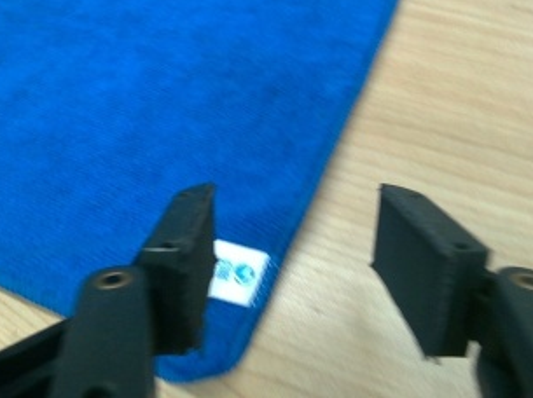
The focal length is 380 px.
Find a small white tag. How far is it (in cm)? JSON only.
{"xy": [242, 260], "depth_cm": 15.5}
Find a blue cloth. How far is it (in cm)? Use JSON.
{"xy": [98, 93], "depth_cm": 21.0}
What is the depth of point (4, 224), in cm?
17.7
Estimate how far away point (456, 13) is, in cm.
20.8
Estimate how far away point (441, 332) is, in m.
0.07
